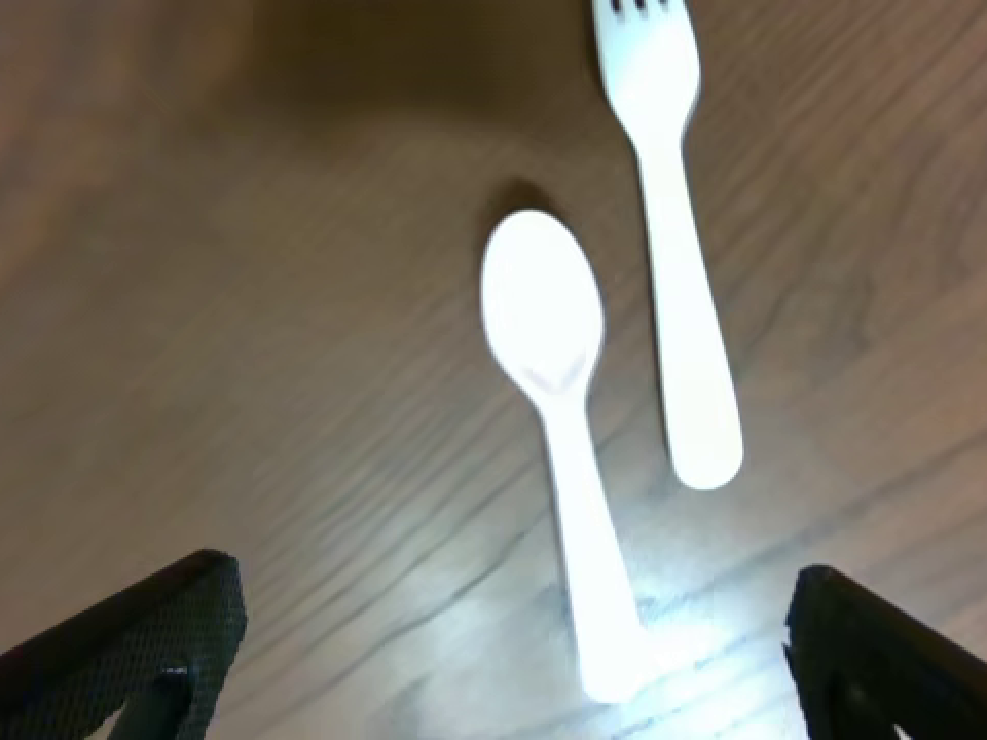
Distance from the claw tips to the white plastic spoon at pixel (541, 299) is estimated at 114 mm.
The end effector points straight at the fork at pixel (665, 91) after shifting 40 mm to the right and 64 mm up.
Ignoring sideways offset, the white handle at pixel (702, 414) is ahead of the fingertips along the tool axis by 108 mm.
Measured sideways from the fingers, the position of the white handle at pixel (702, 414) is 58 mm to the right.
Ignoring sideways offset, the fork at pixel (665, 91) is ahead of the fingertips along the tool axis by 119 mm.
